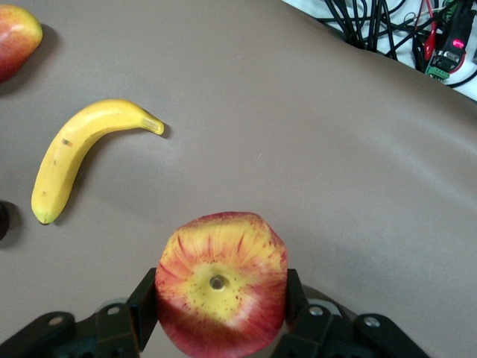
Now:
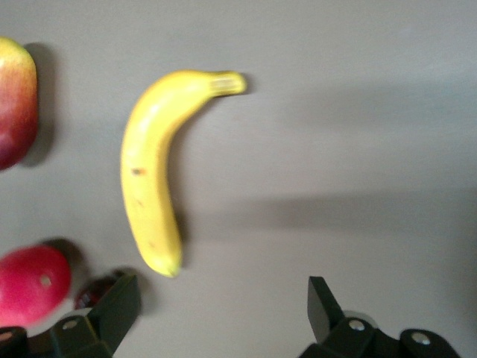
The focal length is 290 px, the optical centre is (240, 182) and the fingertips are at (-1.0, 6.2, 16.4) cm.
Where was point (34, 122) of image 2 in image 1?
[14, 71]
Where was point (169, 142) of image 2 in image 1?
[98, 136]
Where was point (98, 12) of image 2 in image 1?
[105, 38]
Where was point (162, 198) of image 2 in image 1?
[72, 167]
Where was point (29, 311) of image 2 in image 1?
out of view
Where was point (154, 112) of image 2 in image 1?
[100, 115]
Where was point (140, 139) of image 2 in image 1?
[81, 124]
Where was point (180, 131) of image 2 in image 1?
[110, 135]
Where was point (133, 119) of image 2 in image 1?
[84, 111]
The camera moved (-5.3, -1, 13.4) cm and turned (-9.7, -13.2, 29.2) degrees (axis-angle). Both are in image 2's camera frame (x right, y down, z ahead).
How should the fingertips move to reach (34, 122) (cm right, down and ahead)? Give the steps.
Match in image 1: (14, 71)
Lens distortion: small
Without the rotation = (14, 71) rotated by (9.7, 13.2, -29.2) degrees = (65, 134)
Shift in x = 65 - 34 = 31 px
Pixels from centre = 65 - 240 = -175 px
Depth = (focal length × move right - pixels from centre × move ahead) / shift = (290 × (-5.3) - (-175) × 13.4) / 31 = (-1537 - (-2345)) / 31 = 808 / 31 = 26.1 cm
Right of the camera ≈ -18.8 cm
Down from the camera ≈ -5.5 cm
From the fingertips = (right, down, depth) - fingertips = (-18.8, -5.5, 26.1) - (-1.0, 6.2, 16.4) = (-17.8, -11.7, 9.7) cm
Is that point where the fingertips would close? no
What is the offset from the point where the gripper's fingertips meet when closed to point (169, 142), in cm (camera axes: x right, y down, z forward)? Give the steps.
Match in image 1: (98, 136)
Lens distortion: small, but the shift is too small to rely on once the turn is undone
Estimated depth ≈ 24.9 cm
Right of the camera = (x - centre x) × depth / focal length = (169 - 240) × 24.9 / 290 = -6.1 cm
Down from the camera = (y - centre y) × depth / focal length = (142 - 182) × 24.9 / 290 = -3.4 cm
From the fingertips = (right, down, depth) - fingertips = (-6.1, -3.4, 24.9) - (-1.0, 6.2, 16.4) = (-5.1, -9.6, 8.5) cm
Is that point where the fingertips would close? no
